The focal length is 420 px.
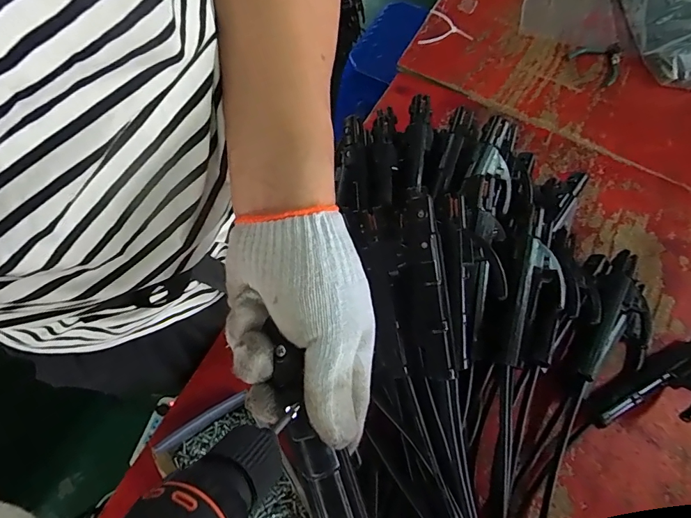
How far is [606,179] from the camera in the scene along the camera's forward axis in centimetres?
70.4

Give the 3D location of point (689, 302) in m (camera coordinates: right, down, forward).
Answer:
(0.489, 0.062, 0.608)

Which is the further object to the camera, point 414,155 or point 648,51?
point 648,51

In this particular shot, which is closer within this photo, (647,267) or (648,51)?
(647,267)

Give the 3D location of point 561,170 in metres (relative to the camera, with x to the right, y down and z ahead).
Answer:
(0.351, -0.144, 0.694)

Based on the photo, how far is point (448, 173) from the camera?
1.862 feet

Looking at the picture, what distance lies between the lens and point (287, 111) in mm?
251

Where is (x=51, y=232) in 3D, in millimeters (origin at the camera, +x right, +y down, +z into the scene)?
(-156, -14, 219)

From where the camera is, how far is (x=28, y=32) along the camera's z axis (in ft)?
0.520

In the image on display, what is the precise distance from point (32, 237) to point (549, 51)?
36.26 inches

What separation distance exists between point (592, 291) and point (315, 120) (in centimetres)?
46.3

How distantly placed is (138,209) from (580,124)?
76.0cm

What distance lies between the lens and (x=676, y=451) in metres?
0.530

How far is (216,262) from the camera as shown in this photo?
375mm

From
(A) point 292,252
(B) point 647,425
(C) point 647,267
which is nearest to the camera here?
(A) point 292,252

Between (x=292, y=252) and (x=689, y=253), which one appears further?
(x=689, y=253)

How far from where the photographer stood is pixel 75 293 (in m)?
0.259

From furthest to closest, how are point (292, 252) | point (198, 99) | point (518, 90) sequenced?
point (518, 90), point (198, 99), point (292, 252)

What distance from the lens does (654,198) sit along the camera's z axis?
694 millimetres

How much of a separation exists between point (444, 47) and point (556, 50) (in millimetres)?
225

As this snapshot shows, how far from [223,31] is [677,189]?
2.485 feet

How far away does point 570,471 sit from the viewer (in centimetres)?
52.0

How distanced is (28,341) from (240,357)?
25.5 centimetres
